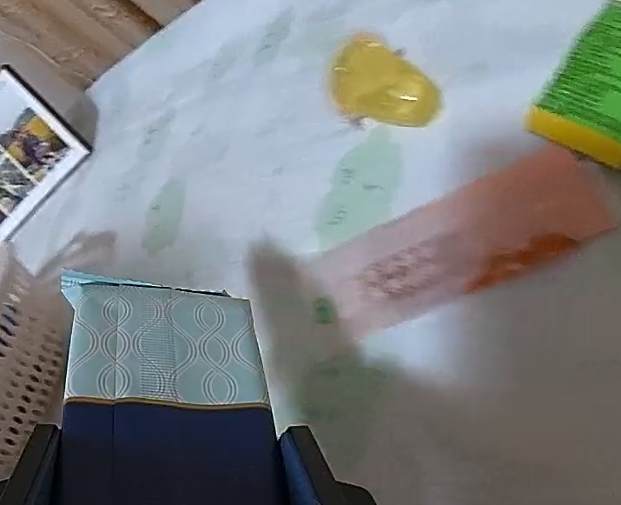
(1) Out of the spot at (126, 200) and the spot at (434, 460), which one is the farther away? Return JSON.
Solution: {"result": "spot at (126, 200)"}
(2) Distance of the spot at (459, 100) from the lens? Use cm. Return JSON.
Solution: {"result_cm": 21.8}
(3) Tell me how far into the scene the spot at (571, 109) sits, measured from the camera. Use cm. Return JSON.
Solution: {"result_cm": 16.7}
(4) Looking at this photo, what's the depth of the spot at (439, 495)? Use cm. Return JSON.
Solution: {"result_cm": 13.3}
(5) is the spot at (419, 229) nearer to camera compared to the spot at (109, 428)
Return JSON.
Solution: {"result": false}
